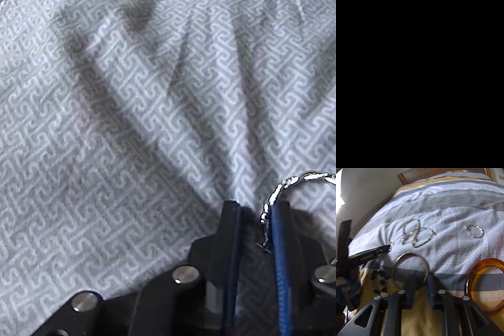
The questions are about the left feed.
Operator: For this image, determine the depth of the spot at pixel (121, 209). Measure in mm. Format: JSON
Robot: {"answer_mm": 103}
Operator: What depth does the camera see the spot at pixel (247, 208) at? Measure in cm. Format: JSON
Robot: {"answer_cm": 10.4}
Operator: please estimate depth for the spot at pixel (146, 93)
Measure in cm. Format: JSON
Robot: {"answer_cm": 12.3}
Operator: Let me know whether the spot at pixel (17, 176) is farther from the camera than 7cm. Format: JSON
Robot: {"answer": true}
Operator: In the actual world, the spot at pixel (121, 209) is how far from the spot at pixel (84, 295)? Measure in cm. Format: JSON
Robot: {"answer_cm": 3.1}
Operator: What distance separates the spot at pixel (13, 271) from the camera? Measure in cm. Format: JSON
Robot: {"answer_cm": 9.4}
